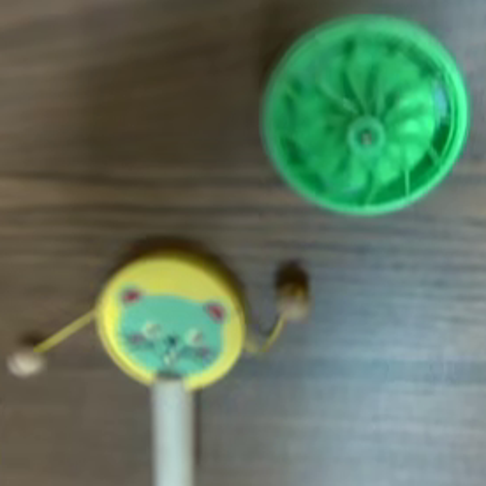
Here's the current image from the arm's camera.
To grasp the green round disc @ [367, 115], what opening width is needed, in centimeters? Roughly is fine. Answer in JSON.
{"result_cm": 5}
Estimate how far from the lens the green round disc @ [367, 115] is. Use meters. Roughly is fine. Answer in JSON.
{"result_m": 0.14}
